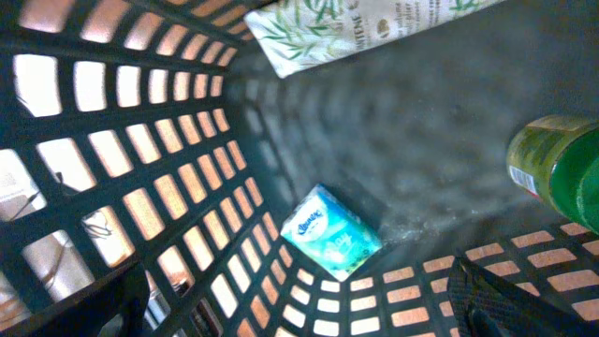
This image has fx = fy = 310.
If the green-capped bottle located at (554, 146) were picked up and set down at the Kleenex pack located at (325, 229), it would have traveled across the image to the left.
In this shot, the vertical image direction of the green-capped bottle located at (554, 146) with respect to the Kleenex pack located at (325, 229) is up.
